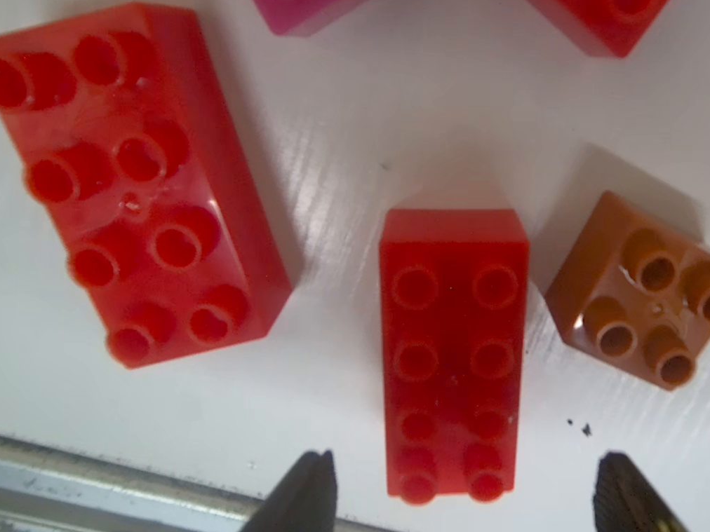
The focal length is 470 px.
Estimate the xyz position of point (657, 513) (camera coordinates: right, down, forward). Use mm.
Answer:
(48, 37, 70)

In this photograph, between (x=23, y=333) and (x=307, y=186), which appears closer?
(x=307, y=186)

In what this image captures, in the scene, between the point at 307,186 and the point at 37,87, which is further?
the point at 307,186

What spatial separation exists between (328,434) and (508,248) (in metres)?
0.081

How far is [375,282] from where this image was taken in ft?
0.397

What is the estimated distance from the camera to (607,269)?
91 mm

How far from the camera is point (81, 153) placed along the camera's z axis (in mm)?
98

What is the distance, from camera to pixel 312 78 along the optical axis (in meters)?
0.103

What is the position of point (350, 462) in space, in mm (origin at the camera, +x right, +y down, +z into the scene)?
(1, 52, 145)

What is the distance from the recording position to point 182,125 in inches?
3.71

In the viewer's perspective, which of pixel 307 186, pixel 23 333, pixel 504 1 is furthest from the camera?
pixel 23 333

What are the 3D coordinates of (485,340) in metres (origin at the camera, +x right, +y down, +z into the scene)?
(0.026, 0.014, 0.091)

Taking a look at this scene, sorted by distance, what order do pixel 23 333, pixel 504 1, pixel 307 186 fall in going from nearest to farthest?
pixel 504 1 → pixel 307 186 → pixel 23 333

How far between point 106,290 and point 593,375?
11.7 centimetres

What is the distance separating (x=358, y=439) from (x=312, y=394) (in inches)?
0.73

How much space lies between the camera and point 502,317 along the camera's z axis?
91mm

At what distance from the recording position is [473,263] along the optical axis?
0.286 feet

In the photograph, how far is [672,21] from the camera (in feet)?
0.278

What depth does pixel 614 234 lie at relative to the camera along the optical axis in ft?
0.301

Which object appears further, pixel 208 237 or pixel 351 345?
pixel 351 345

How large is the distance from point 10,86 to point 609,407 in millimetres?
150
